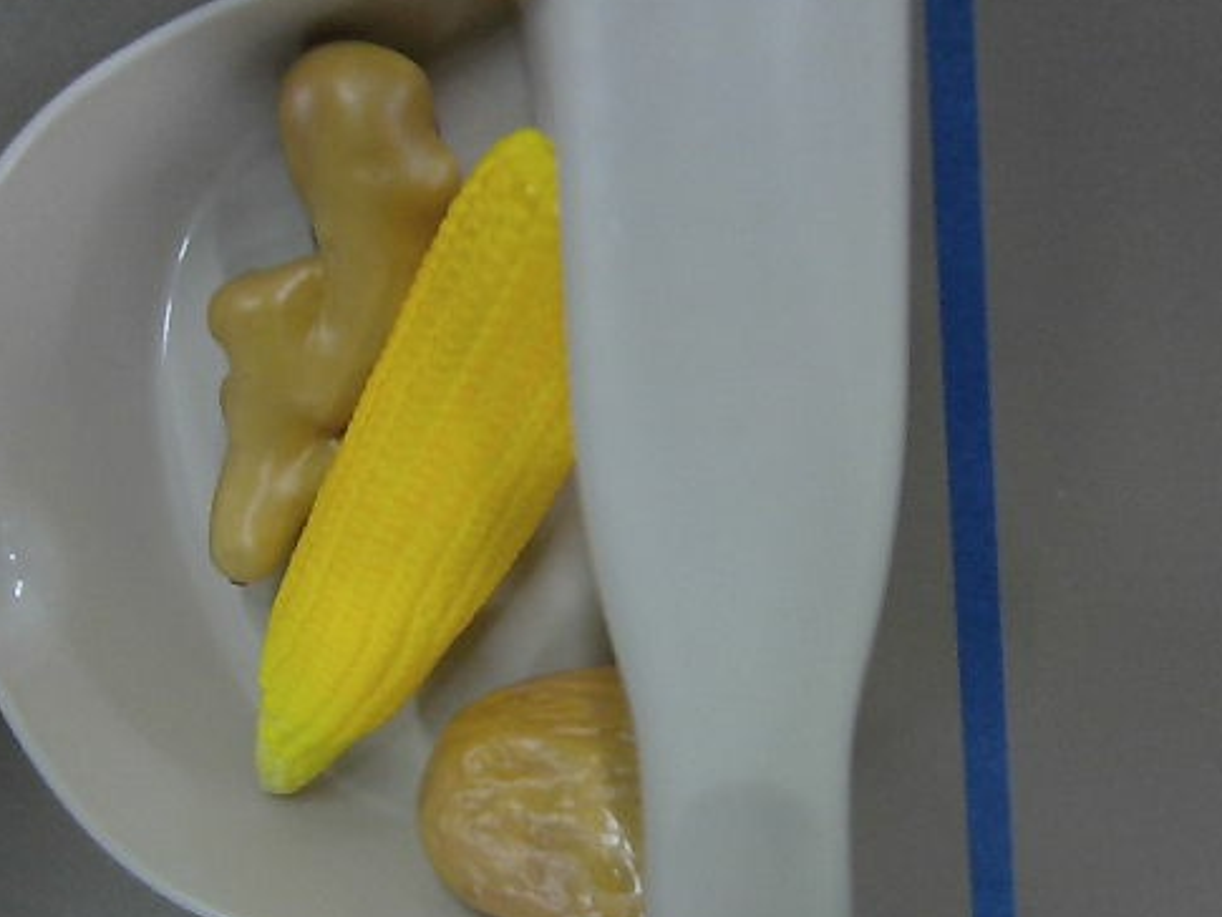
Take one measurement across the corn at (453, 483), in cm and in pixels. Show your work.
Actual span ~ 4.8 cm
Endpoints: (346, 435), (540, 523)
Apparent span = sqrt((540 - 346)**2 + (523 - 435)**2) = 213 px
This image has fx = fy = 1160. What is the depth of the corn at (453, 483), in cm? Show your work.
Distance from the camera = focal length * actual span / apparent span = 1160 * 4.8 / 213 = 26.1 cm
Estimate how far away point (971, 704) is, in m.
0.275
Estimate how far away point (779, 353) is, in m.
0.109
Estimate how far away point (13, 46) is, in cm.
31.3
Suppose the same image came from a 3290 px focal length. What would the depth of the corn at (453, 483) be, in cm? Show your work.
Distance from the camera = focal length * actual span / apparent span = 3290 * 4.8 / 213 = 74.1 cm
